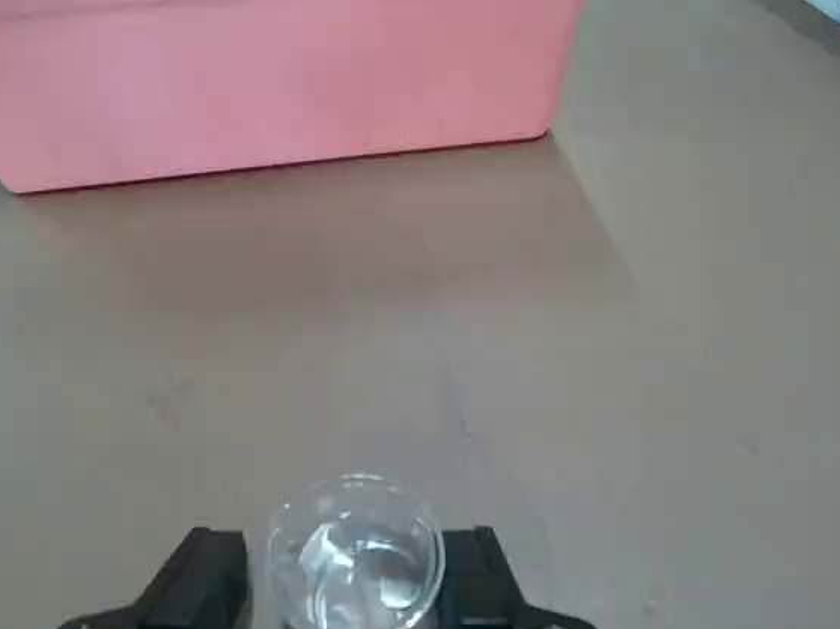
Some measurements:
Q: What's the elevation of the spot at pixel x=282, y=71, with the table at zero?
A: 53 mm
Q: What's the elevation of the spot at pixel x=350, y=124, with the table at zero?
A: 22 mm
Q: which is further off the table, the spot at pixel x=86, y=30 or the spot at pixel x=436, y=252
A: the spot at pixel x=86, y=30
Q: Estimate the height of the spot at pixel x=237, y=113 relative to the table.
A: 35 mm
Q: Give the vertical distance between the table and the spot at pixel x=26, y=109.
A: 49 mm
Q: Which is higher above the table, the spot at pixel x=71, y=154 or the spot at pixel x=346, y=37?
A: the spot at pixel x=346, y=37
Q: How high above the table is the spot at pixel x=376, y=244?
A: 0 mm
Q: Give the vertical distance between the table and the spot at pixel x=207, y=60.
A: 62 mm
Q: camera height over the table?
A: 168 mm
